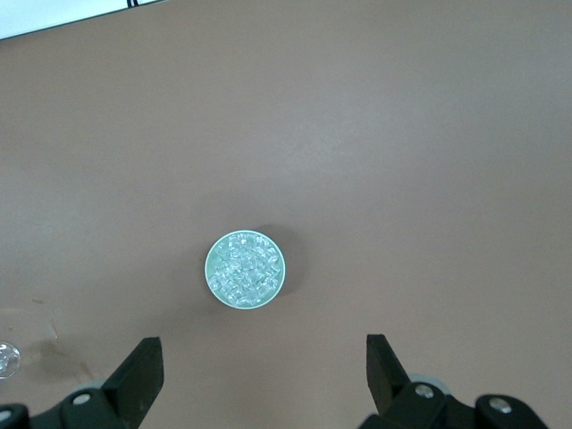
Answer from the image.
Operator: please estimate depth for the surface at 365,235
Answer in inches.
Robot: 24.7 in
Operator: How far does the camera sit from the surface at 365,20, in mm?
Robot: 597 mm
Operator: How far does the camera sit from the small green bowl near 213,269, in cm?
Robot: 58.5 cm
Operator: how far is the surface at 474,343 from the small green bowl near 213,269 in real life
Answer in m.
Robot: 0.505 m
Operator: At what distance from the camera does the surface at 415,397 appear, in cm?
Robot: 10.1 cm
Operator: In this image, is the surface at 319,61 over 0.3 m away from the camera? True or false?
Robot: True
